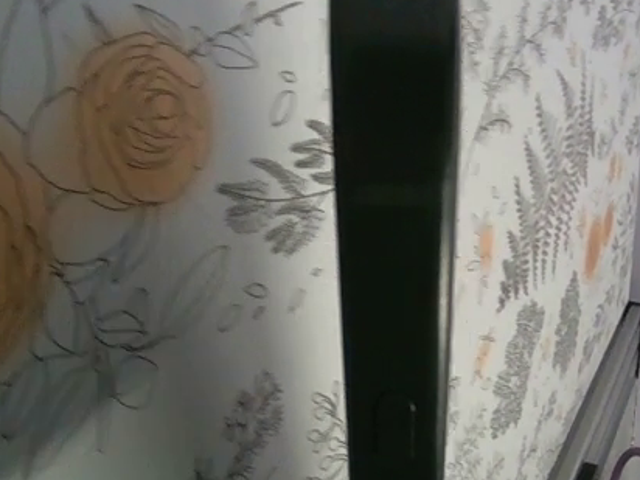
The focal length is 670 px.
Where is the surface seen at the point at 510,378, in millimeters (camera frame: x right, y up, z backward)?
(85, -62, -290)

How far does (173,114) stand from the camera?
4.43 inches

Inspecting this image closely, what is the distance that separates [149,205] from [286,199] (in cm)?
3.6

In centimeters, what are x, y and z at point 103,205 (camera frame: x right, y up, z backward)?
(-3.2, 0.5, -10.4)

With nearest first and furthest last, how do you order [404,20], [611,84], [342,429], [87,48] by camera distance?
1. [404,20]
2. [87,48]
3. [342,429]
4. [611,84]

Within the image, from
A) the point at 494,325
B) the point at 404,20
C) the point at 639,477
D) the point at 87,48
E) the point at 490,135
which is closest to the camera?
the point at 404,20

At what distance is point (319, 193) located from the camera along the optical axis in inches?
5.91

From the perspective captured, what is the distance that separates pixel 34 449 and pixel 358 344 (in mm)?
60

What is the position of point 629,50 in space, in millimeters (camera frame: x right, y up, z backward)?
(196, 120, -413)

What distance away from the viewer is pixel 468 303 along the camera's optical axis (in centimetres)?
23.4

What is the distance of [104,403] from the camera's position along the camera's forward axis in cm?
10.7

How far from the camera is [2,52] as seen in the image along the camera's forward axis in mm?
89

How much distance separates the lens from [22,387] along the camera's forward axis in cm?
9.5

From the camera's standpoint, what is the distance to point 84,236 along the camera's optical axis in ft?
0.333

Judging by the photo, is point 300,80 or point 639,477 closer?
point 300,80

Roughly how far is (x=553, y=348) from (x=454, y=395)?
5.56 inches

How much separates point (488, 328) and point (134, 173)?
180 mm

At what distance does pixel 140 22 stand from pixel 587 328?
0.381 meters

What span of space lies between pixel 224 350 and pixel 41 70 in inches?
2.34

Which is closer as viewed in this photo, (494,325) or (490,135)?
(490,135)

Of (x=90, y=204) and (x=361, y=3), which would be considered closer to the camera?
(x=361, y=3)

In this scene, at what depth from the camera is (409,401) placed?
65mm

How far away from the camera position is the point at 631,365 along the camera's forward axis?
0.591m
